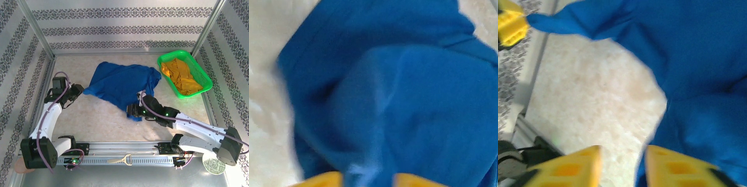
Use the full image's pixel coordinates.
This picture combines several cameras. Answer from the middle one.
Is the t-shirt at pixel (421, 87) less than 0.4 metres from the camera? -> yes
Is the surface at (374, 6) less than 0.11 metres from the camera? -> no
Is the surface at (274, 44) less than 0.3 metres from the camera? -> yes
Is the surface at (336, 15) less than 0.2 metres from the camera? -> no
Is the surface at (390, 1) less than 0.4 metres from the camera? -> yes
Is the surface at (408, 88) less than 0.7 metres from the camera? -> yes
